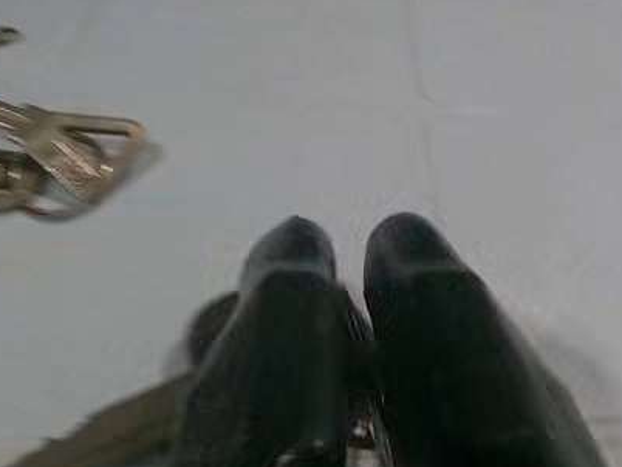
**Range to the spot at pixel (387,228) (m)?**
Approximately 0.098 m.

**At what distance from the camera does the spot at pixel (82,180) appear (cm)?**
Looks like 14.0 cm.

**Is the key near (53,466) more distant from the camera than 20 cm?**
No

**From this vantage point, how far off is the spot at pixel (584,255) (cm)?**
It's 16.0 cm away.

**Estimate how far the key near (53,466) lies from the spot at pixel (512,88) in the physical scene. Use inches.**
About 7.3 in.

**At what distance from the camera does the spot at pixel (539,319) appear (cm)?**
I'd say 14.1 cm.

